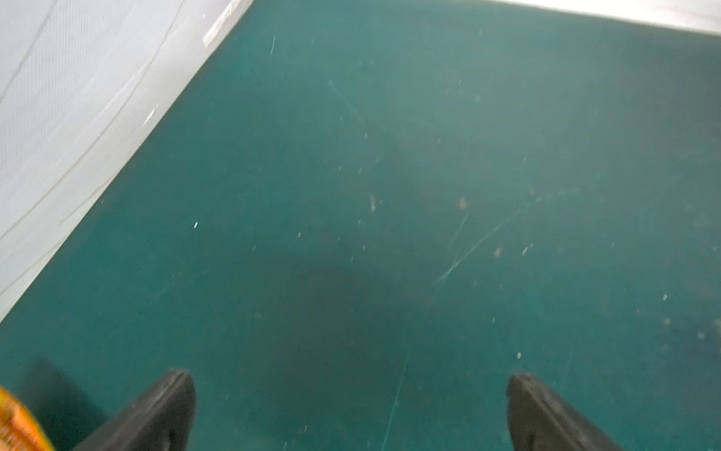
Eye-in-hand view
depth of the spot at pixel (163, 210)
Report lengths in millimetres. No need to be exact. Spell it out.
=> Two hundred thirty-two millimetres.
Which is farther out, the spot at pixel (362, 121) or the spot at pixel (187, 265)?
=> The spot at pixel (362, 121).
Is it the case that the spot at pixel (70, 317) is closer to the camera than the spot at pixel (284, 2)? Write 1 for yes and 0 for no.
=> 1
